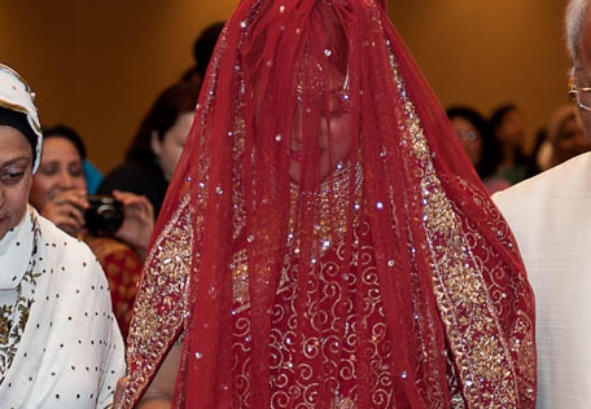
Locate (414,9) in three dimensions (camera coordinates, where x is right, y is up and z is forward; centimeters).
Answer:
(92, 152, 871)

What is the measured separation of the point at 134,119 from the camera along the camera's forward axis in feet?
29.9

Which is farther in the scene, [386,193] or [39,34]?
[39,34]

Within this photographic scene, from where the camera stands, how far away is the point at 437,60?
8.77 m

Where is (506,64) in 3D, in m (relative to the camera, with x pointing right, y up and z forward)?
(1.64, 1.10, 8.71)

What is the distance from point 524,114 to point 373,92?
7.16 meters

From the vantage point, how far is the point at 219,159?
1758mm

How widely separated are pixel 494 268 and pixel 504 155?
5752 mm

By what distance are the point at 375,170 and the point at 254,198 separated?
7.7 inches

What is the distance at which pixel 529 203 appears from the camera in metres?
2.04

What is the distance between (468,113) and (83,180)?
128 inches

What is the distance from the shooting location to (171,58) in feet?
29.5

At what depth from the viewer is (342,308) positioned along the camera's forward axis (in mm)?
1757

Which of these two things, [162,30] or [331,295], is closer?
[331,295]

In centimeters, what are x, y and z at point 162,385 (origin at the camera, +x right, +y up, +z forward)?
(-23, -31, 189)

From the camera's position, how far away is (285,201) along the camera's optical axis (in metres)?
1.76

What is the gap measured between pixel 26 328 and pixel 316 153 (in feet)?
2.18

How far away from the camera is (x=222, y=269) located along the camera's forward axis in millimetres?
1740

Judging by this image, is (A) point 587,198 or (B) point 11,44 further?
(B) point 11,44

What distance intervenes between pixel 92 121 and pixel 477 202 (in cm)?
762

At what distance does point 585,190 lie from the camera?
2.01 meters
